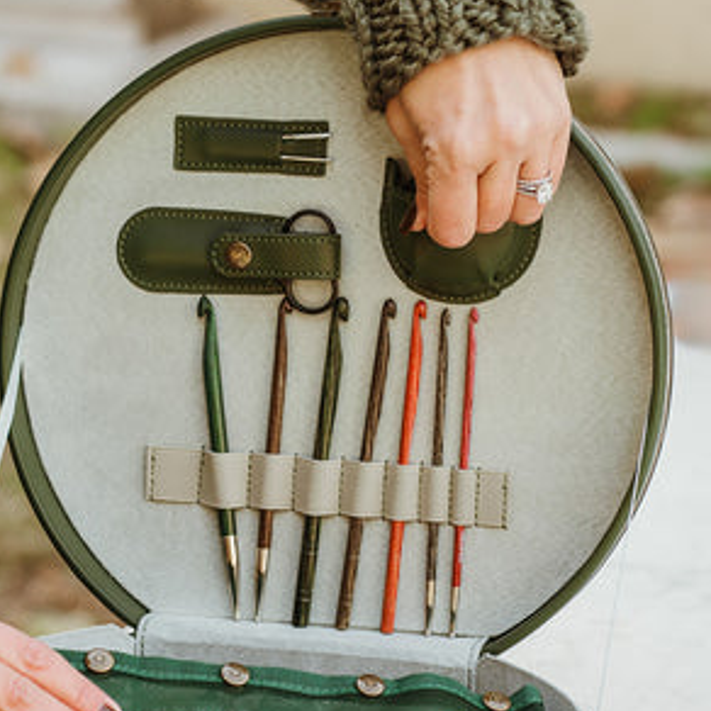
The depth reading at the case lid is 1197 millimetres.
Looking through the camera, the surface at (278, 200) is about 1196 millimetres away.
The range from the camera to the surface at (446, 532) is 1207 millimetres.
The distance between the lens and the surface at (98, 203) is 1203 millimetres.
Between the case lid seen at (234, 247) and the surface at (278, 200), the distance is 28 millimetres.
